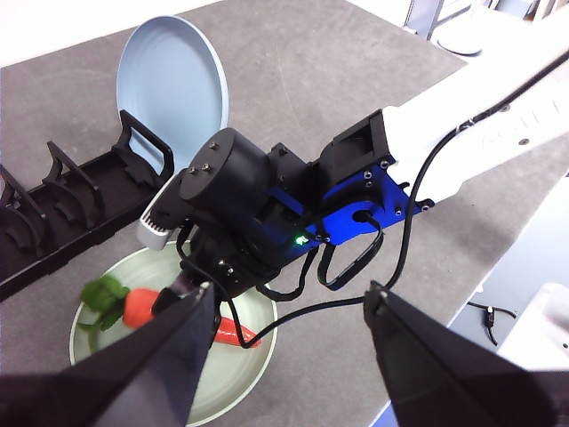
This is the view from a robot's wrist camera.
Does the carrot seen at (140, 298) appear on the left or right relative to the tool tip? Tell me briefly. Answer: My answer: left.
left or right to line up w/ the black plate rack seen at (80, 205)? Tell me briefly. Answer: From what I can see, left.
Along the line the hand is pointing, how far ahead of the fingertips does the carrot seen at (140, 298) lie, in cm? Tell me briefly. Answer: Approx. 23.2 centimeters.
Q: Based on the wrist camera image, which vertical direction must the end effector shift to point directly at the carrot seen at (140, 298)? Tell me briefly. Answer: Nudge it down.
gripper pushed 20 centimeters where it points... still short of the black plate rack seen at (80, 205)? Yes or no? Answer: Yes
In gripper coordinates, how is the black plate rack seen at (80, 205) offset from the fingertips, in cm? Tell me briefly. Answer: Go 25.3 centimeters left, 8.9 centimeters down and 34.6 centimeters forward.
